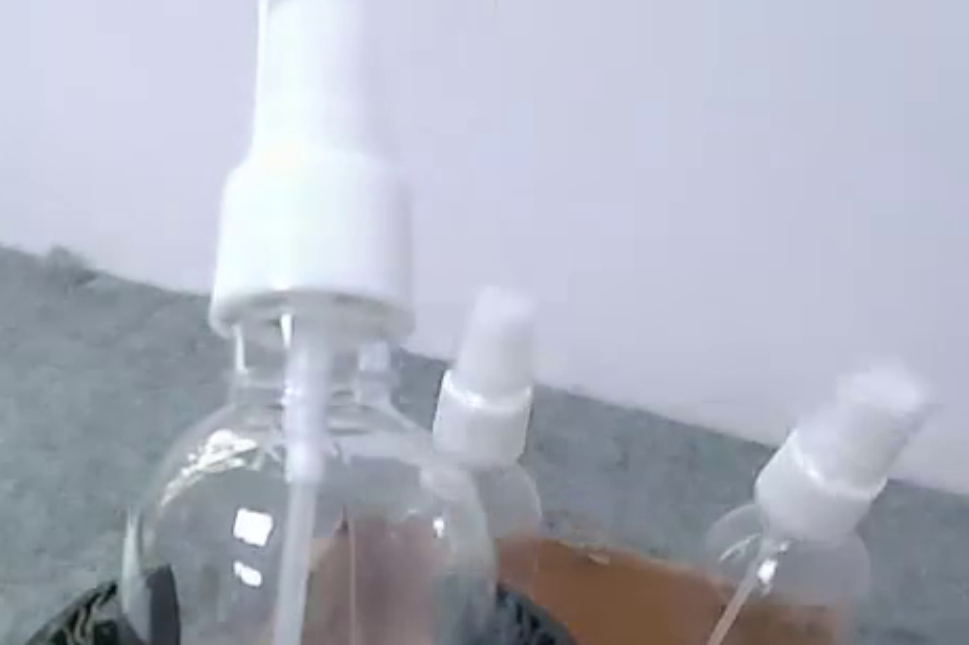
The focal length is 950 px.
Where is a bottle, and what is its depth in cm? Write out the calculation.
Position in the image: (484, 408)
Opposite edges: (435, 416), (527, 412)
Apparent size = sqrt((527 - 435)**2 + (416 - 412)**2) = 92 px
True size ~ 2.2 cm
Depth = focal length * true size / apparent size = 950 * 2.2 / 92 = 22.7 cm
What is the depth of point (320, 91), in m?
0.102
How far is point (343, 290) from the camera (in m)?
0.093
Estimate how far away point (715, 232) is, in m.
0.391
